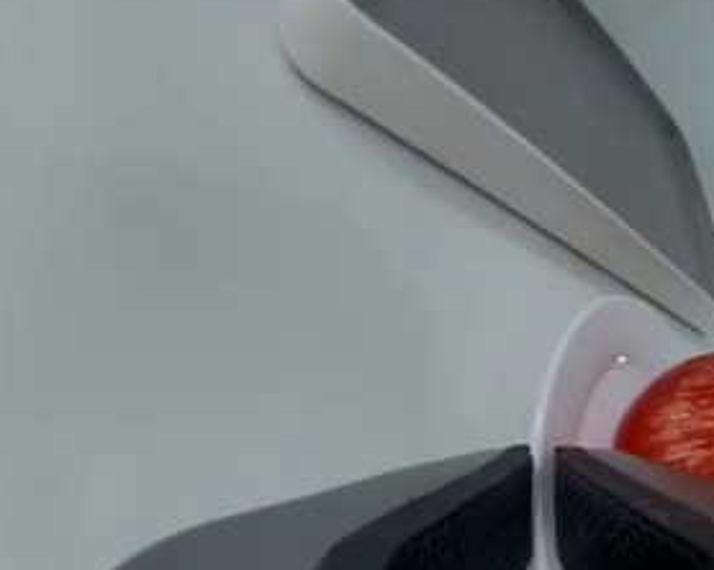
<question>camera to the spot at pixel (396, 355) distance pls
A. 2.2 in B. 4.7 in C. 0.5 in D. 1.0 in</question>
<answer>B</answer>
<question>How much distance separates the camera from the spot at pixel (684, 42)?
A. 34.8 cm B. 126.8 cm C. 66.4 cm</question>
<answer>A</answer>
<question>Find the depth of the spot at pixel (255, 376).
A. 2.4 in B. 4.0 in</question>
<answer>B</answer>
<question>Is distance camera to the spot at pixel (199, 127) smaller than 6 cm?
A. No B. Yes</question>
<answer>A</answer>
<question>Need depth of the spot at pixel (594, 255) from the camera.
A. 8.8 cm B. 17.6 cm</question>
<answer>B</answer>
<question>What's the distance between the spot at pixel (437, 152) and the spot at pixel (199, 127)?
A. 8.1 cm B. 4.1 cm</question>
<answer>A</answer>
